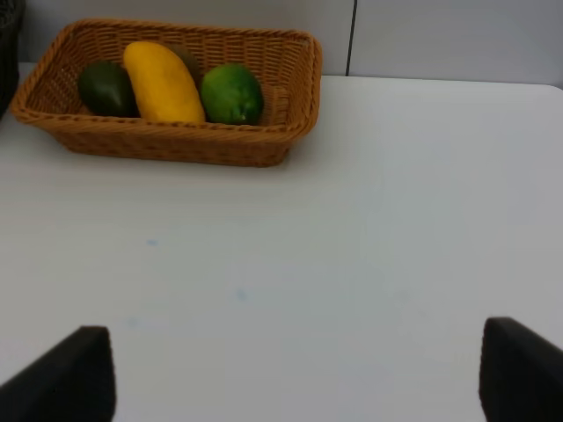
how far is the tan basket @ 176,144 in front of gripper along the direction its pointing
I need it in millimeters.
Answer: about 400mm
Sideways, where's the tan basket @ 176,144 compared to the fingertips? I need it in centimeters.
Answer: 10.3cm left
